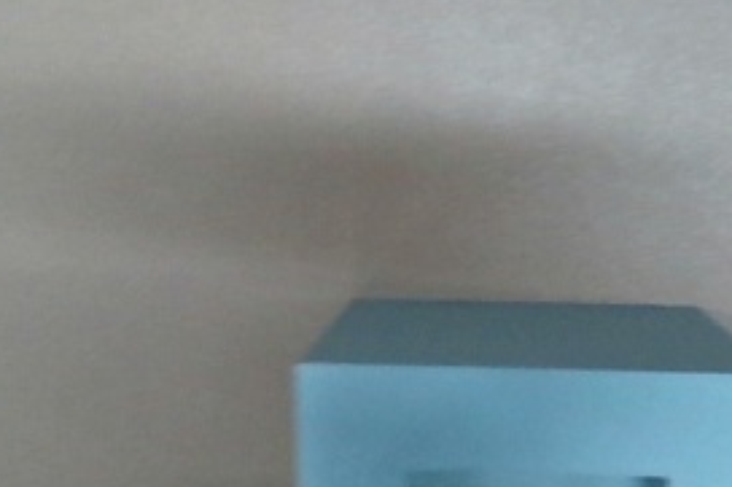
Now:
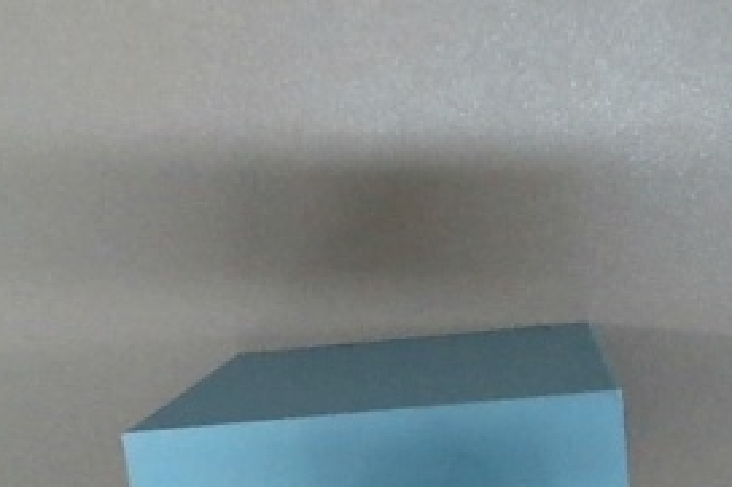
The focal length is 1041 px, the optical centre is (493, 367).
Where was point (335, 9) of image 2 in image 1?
out of view
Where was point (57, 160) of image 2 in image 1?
[194, 89]
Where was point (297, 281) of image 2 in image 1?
[417, 236]
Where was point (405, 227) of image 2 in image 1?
[529, 196]
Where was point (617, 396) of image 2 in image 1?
out of view
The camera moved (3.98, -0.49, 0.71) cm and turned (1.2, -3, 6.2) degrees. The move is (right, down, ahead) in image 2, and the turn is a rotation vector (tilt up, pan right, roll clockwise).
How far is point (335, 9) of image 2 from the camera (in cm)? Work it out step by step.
In image 1: out of view, so can't triangulate
Depth ~ 24.5 cm
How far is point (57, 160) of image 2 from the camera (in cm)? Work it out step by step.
In image 1: (194, 89)
Lens distortion: small
Corrected for the turn = (194, 89) rotated by (-1.2, 3, -6.2) degrees = (227, 146)
Disparity in x = 227 - 57 = 170 px
Pixels from centre = 227 - 493 = -266 px
Depth = (focal length * move right - pixels from centre * move ahead) / disparity = (1041 * 3.98 - (-266) * 0.71) / 170 = (4143.18 - (-188.86)) / 170 = 4332.04 / 170 = 25.5 cm
